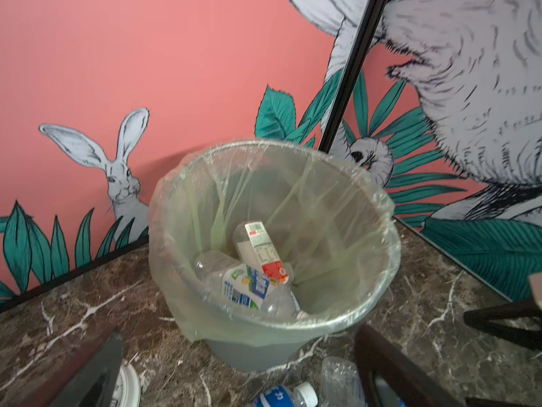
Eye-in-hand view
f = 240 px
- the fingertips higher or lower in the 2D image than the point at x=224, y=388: higher
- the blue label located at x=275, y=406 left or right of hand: right
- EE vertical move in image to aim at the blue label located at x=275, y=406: down
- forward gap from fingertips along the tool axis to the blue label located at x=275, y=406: 4.4 in
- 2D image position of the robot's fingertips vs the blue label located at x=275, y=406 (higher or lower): higher
